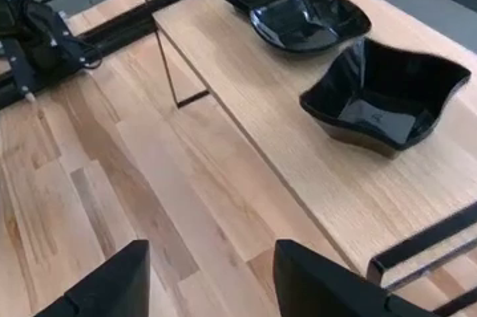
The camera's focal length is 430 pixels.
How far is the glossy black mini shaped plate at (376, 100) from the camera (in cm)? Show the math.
Real size: about 8.3 cm
Edges: (347, 140), (409, 51)
Apparent size = sqrt((409 - 347)^2 + (140 - 51)^2) = 108 px
Depth = focal length * real size / apparent size = 430 * 8.3 / 108 = 33.0 cm
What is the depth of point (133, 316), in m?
0.08
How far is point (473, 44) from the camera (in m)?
1.72
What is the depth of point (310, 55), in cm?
40.0
